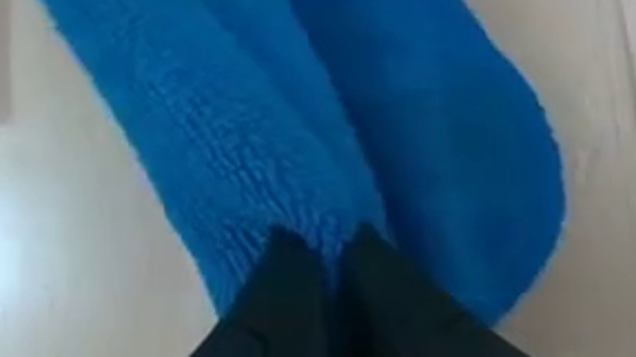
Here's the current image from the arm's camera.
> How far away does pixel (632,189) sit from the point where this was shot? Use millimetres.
Approx. 125 millimetres
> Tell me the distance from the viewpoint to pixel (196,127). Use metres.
Approx. 0.115 metres
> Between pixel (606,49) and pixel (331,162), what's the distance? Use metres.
Approx. 0.053 metres
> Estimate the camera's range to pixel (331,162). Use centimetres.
Approx. 11.3 centimetres
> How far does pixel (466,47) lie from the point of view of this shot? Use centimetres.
Approx. 13.0 centimetres
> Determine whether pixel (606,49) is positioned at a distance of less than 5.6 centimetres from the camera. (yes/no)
No
